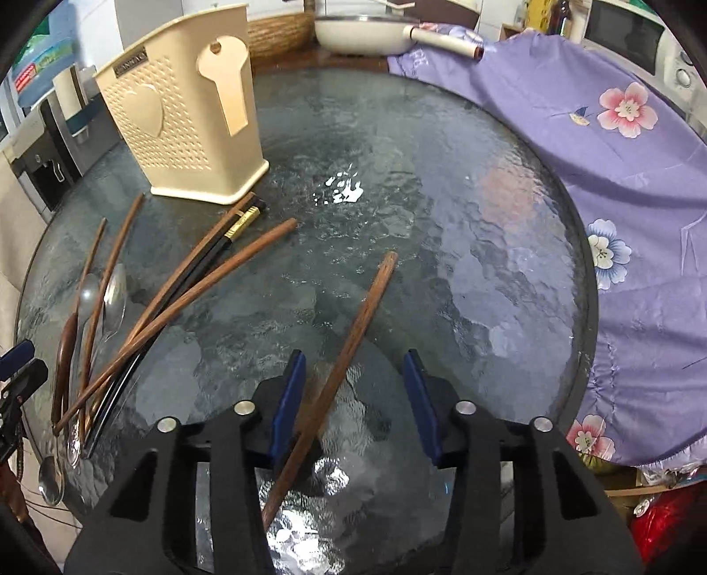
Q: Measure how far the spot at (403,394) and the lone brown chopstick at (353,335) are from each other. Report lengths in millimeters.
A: 41 mm
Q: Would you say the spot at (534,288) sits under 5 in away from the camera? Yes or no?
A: no
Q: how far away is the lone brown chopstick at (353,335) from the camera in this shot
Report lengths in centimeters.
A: 14.4 cm
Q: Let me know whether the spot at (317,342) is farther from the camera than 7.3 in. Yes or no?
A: no
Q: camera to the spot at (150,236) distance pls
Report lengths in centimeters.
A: 19.0 cm
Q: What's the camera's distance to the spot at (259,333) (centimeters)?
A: 14.6 cm
